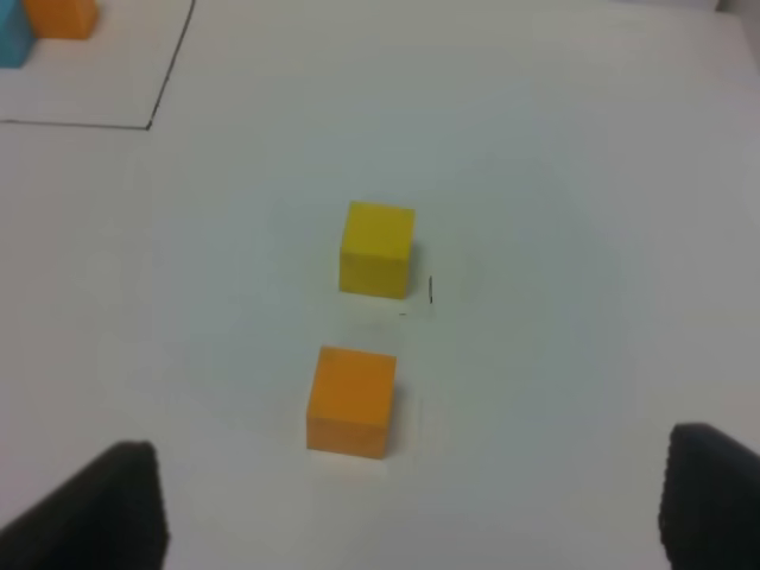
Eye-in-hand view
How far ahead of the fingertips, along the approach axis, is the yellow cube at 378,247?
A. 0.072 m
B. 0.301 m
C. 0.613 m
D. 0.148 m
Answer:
B
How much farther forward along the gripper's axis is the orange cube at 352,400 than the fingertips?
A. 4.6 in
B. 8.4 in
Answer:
B
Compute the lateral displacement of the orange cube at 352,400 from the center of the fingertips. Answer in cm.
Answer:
1.1 cm to the left
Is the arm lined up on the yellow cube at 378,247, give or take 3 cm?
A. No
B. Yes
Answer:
A
